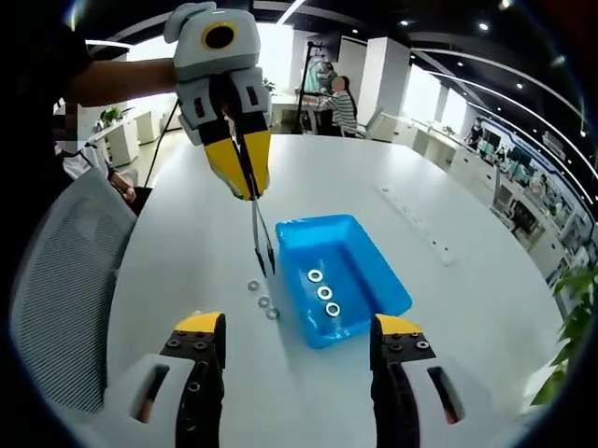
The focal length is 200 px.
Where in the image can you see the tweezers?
(255, 230)

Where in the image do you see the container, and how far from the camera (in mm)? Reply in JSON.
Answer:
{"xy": [374, 280], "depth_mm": 246}

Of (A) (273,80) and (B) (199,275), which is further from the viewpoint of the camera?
(A) (273,80)

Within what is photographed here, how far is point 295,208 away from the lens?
382mm

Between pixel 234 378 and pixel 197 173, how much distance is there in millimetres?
481

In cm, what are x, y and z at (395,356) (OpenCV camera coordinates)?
(5.6, 7.5, 8.7)

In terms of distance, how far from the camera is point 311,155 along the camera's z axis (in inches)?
24.07

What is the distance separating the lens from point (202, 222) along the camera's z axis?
32.4cm

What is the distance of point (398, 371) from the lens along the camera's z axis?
73mm

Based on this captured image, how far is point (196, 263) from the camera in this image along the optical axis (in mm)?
258

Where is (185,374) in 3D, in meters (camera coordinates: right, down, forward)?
(-0.058, 0.075, 0.066)

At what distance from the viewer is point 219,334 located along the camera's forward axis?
0.392 feet

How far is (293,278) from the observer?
21.8 centimetres

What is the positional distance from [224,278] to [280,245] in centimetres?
9.0

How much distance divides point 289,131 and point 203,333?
2.90 meters

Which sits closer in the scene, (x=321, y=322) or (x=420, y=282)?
(x=321, y=322)

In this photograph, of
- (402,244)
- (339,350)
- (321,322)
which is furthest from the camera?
(402,244)

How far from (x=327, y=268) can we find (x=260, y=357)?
15.4 centimetres

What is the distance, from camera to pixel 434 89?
3.09 m
